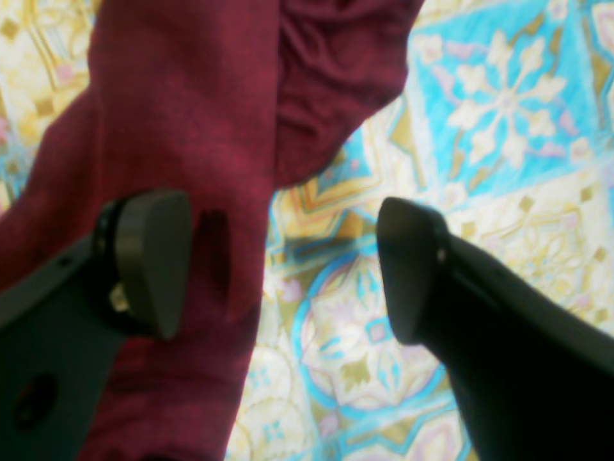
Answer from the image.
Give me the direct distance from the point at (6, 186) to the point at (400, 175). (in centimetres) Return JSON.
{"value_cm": 18.0}
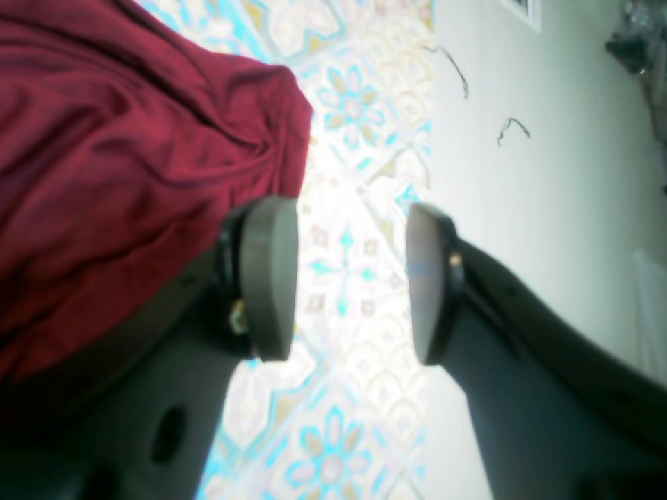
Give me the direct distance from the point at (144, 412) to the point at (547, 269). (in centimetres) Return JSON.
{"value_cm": 46.7}
